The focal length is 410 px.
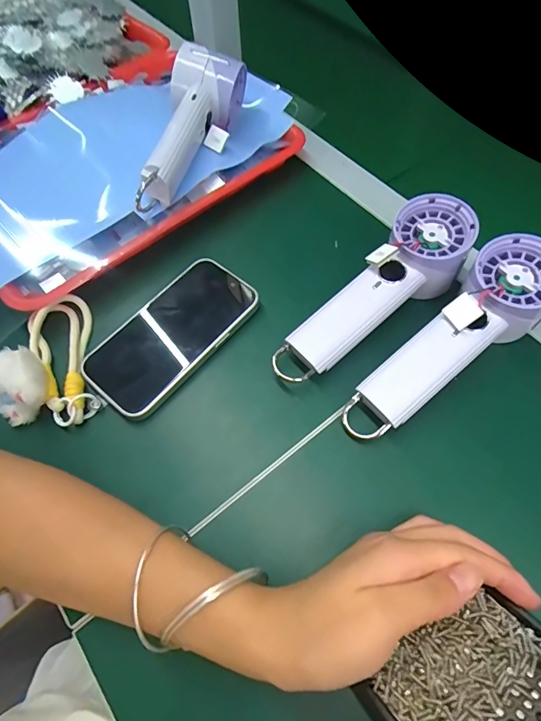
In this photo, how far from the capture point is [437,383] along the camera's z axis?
0.299 m

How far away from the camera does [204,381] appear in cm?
33.8

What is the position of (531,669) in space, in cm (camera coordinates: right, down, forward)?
(12.8, 15.2, 20.2)

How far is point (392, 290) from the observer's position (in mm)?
325

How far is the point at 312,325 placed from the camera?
322 mm

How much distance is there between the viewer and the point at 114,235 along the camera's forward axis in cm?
39.0

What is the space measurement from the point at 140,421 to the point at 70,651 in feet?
0.911

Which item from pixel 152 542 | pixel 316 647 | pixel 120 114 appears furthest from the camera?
pixel 120 114

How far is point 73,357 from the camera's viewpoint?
1.070 feet

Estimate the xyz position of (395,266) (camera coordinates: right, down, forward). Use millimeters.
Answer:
(103, -77, 337)

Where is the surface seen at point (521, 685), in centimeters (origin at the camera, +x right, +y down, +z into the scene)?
(12.2, 15.7, 19.9)

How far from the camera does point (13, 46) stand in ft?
1.460

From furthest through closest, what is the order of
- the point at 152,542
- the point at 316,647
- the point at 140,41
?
the point at 140,41 > the point at 152,542 > the point at 316,647

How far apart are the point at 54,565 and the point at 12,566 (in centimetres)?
2.3

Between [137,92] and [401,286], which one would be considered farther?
[137,92]

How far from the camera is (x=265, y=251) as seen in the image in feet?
1.260

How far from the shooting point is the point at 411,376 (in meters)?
0.299

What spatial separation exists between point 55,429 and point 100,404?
3.7cm

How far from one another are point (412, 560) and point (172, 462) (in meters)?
0.173

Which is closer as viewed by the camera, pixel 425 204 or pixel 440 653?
pixel 440 653

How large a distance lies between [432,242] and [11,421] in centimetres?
35.0

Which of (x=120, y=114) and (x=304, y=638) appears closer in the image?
(x=304, y=638)

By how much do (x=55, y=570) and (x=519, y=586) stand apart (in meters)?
0.245
